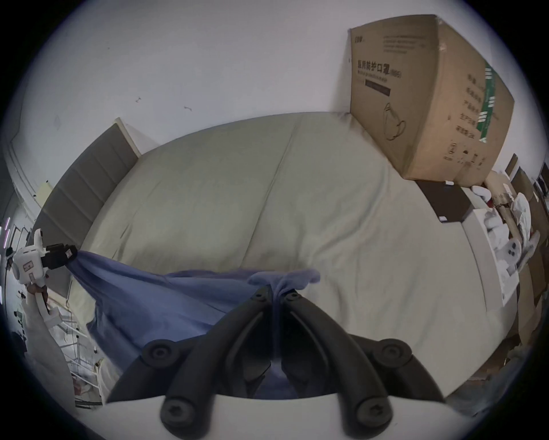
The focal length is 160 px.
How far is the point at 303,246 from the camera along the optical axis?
0.995 ft

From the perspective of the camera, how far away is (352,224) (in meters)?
0.313

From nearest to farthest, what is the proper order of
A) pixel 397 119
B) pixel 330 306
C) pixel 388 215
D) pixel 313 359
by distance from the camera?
1. pixel 313 359
2. pixel 330 306
3. pixel 388 215
4. pixel 397 119

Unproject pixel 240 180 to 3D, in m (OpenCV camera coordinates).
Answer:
(-0.097, -0.113, 0.449)

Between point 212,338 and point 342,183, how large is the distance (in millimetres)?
415

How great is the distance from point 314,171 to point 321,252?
236 mm

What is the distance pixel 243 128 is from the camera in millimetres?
701

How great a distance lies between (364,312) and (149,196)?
2.430ft

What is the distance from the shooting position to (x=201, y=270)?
29.9 centimetres

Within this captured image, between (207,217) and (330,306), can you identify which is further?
(207,217)

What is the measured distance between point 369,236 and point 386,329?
183mm

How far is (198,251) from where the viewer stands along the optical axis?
0.330m

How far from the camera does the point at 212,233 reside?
0.353 m

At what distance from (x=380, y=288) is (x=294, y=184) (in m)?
0.308

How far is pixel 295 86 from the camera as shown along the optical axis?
0.647 metres

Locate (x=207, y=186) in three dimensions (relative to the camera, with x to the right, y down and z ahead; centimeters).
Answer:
(-20.4, -10.2, 46.1)

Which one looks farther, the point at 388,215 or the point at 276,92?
the point at 276,92

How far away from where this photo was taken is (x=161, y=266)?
1.050ft

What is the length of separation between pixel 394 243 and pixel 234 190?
1.342ft

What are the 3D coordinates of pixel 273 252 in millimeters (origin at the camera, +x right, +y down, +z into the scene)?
(-2, 61, 306)

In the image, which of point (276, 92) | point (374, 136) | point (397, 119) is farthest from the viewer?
point (276, 92)

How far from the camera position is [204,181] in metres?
0.481

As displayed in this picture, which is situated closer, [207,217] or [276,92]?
[207,217]
